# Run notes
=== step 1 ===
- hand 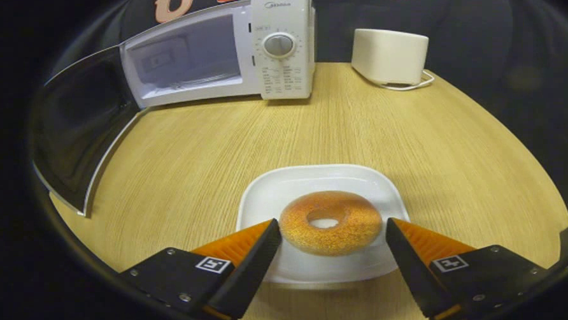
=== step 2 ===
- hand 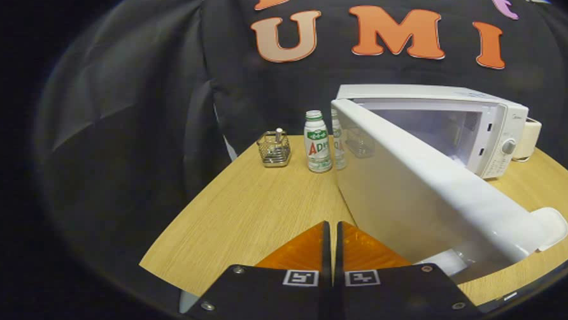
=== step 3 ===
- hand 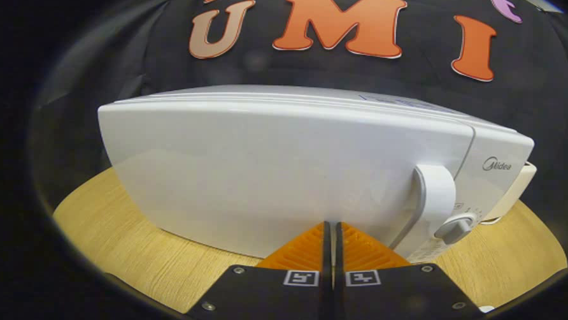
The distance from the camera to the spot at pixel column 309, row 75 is 0.576 m.
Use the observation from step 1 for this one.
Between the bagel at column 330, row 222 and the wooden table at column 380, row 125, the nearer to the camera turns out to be the bagel.
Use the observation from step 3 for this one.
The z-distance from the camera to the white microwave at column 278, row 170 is 0.134 m.
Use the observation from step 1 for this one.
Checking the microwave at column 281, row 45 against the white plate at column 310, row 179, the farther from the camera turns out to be the microwave.
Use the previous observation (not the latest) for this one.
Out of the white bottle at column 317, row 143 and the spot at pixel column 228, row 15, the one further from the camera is the spot at pixel column 228, row 15.
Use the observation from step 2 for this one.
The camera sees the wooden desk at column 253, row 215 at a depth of 0.442 m.
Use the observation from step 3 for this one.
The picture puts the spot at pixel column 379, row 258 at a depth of 0.088 m.
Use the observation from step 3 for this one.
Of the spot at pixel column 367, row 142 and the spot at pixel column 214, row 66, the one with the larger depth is the spot at pixel column 214, row 66.
